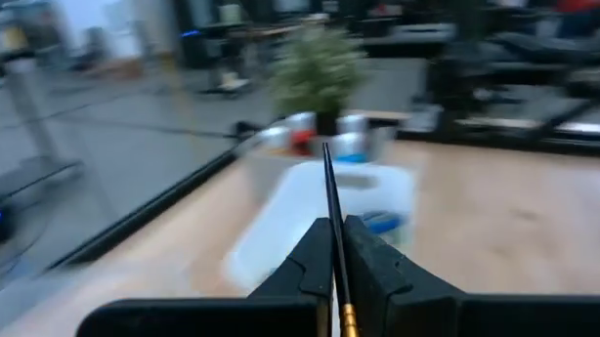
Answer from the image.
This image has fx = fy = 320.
- is the camera less than 20cm away from pixel (386, 189)
- No
- I want to know how far pixel (595, 316) is from the camera. (Unit: centimeters) Use a full sentence.
- In camera coordinates, pixel (595, 316) has a depth of 3.4cm.
- Give the depth of pixel (374, 214) relative to the camera. (Unit: centimeters) Use a full sentence.
- The z-distance from the camera to pixel (374, 214) is 35.3cm.
- Pixel (55, 195) and pixel (15, 183): distance? (Unit: centimeters) Use a full sentence.
- The distance separating pixel (55, 195) and pixel (15, 183) is roughly 39.4cm.
- Distance of pixel (386, 189) relative to pixel (595, 316)? (Unit: centimeters) Use a full sentence.
- Pixel (595, 316) and pixel (386, 189) sit about 32.6cm from each other.
- Give the depth of pixel (55, 195) relative to the camera. (Unit: centimeters) Use a full sentence.
- The estimated depth of pixel (55, 195) from the camera is 239.2cm.
